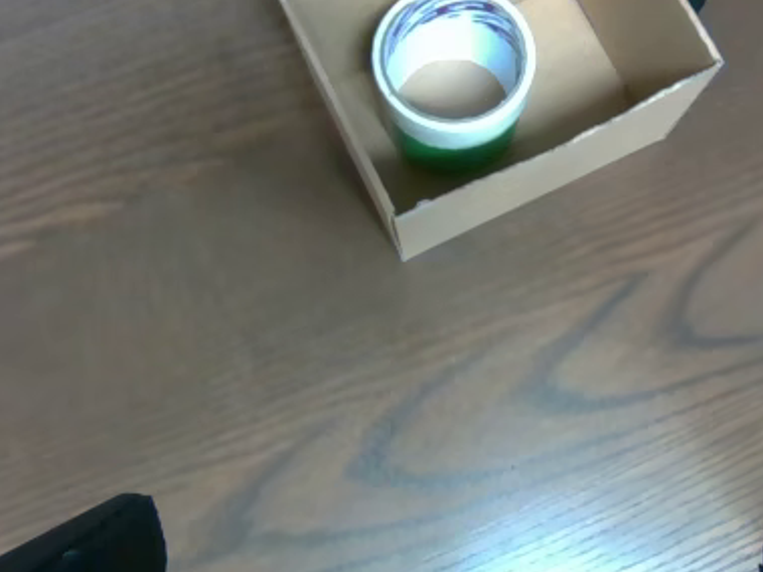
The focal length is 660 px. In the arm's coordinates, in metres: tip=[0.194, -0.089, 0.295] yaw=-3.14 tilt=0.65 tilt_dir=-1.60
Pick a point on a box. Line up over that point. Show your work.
Box: pixel (631, 61)
Where the gripper would land: (442, 454)
Offset right in the picture ≈ 0.116 m
Offset up in the picture ≈ 0.246 m
Picture right, in the arm's axes = (cos(yaw), sin(yaw)) = (cos(-3.14), sin(-3.14)) = (-1.000, -0.002)
Picture up, in the arm's axes = (-sin(yaw), cos(yaw)) = (0.002, -1.000)
Move = offset right × picture right + offset up × picture up = 0.116 × (-1.000, -0.002) + 0.246 × (0.002, -1.000) = (-0.116, -0.246) m
Target = tip + move = (0.194, -0.089) + (-0.116, -0.246) = (0.078, -0.335) m
Length of the move = √((-0.116)² + (-0.246)²) = 0.272 m
Lined up already (within 0.02 m)? 0.272 ≥ 0.02, so no
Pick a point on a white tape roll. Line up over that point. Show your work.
White tape roll: pixel (451, 21)
Where the gripper would land: (442, 454)
Offset right in the picture ≈ 0.001 m
Offset up in the picture ≈ 0.253 m
Picture right, in the arm's axes = (cos(yaw), sin(yaw)) = (cos(-3.14), sin(-3.14)) = (-1.000, -0.002)
Picture up, in the arm's axes = (-sin(yaw), cos(yaw)) = (0.002, -1.000)
Move = offset right × picture right + offset up × picture up = 0.001 × (-1.000, -0.002) + 0.253 × (0.002, -1.000) = (0.000, -0.253) m
Target = tip + move = (0.194, -0.089) + (0.000, -0.253) = (0.194, -0.342) m
Length of the move = √(0.000² + (-0.253)²) = 0.253 m
Lined up already (within 0.02 m)? 0.253 ≥ 0.02, so no
